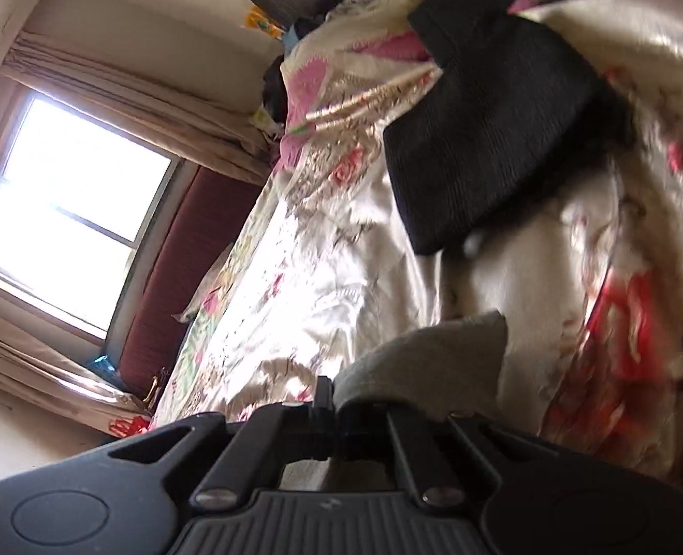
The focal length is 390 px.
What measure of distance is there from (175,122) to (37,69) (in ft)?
3.584

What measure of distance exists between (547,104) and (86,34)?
2678 millimetres

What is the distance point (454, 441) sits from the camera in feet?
0.257

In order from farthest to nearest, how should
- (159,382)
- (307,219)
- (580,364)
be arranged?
1. (159,382)
2. (307,219)
3. (580,364)

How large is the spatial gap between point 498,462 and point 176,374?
1.421m

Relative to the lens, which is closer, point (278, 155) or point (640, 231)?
point (640, 231)

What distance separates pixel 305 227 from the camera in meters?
0.702

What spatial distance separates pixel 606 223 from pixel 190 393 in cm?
104.3

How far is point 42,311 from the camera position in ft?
6.797

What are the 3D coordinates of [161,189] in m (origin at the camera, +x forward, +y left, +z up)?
(2.230, 1.140, 0.573)

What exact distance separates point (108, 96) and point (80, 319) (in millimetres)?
1517

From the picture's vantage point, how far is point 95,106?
1.775m

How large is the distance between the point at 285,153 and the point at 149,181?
171.0cm

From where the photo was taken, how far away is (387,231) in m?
0.459

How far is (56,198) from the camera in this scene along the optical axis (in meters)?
2.063

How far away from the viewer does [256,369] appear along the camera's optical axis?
59.7 cm

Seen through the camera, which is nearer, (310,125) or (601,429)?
(601,429)

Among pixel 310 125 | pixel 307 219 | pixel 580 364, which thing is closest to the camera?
pixel 580 364

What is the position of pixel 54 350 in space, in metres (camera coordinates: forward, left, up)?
(2.077, 1.966, -0.480)

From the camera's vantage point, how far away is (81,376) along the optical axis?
211.5 centimetres

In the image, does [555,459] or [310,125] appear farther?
[310,125]

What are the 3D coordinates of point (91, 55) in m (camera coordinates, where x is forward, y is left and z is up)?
(1.721, 1.518, 1.403)

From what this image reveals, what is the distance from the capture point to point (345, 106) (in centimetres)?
67.5
